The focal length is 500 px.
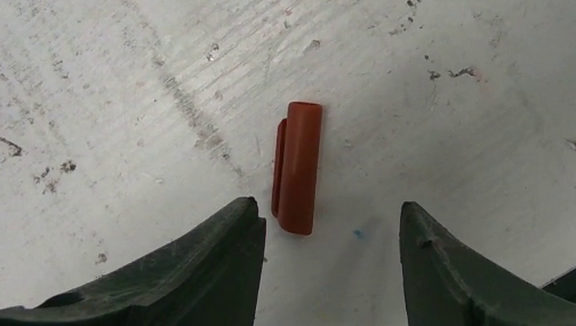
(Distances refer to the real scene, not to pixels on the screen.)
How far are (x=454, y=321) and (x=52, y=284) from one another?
0.544 feet

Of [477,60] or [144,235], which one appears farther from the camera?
[144,235]

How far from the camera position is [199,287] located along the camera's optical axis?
9.3 centimetres

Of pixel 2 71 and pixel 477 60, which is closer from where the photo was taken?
pixel 477 60

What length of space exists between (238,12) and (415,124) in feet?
0.221

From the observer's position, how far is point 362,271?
17.2 cm

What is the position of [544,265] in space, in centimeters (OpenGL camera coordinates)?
(8.8, -3.5, -16.1)

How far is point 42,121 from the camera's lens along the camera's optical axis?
0.585ft

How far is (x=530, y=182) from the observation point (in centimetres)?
15.6

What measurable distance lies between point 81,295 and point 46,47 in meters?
0.120

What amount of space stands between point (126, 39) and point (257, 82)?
0.149 ft

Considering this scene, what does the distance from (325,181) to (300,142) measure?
16 millimetres

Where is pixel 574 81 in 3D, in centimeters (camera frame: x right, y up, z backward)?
(9.1, 2.6, -14.7)

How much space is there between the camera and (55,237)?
18.7cm

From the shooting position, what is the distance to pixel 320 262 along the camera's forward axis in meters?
0.173

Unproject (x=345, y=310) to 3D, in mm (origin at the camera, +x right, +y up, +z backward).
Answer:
(21, -52, -176)

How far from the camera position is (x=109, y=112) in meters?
0.174

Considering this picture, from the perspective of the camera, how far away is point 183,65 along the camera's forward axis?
166 millimetres

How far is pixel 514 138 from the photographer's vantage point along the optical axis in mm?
154

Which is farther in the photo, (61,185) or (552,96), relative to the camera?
(61,185)

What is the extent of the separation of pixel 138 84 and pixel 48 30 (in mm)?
34
